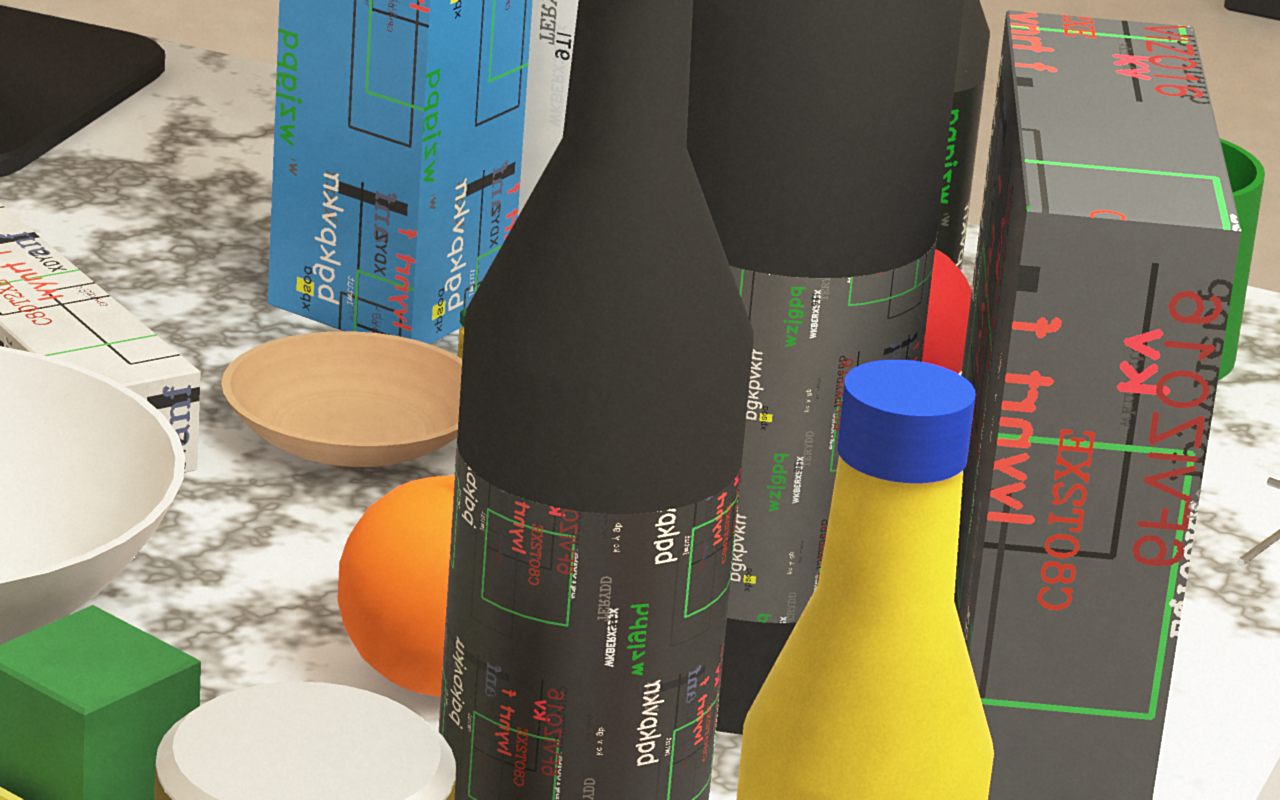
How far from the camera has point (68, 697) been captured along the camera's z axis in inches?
42.92

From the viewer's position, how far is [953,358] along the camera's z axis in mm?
1395

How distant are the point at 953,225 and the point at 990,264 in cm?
28.5

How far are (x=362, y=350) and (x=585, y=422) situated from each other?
0.419m

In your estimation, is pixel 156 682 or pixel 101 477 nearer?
pixel 156 682

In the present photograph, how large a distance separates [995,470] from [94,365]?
35.7 cm

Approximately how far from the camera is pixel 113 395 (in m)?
1.261

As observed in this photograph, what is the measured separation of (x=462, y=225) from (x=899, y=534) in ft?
1.874

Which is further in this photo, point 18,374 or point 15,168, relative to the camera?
point 15,168

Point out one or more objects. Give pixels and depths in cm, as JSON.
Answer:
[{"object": "box", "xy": [1089, 396], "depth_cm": 108.3}]

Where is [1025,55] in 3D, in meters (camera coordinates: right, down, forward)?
(0.117, -0.105, 1.173)

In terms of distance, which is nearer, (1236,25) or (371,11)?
(371,11)

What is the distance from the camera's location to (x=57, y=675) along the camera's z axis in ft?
3.612

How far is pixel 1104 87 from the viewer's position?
3.781 feet

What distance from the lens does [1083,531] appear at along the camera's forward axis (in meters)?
1.101

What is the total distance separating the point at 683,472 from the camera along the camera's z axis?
991 mm

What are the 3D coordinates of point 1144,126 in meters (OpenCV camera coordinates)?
(0.148, -0.080, 1.125)

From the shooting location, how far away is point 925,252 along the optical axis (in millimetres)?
1148
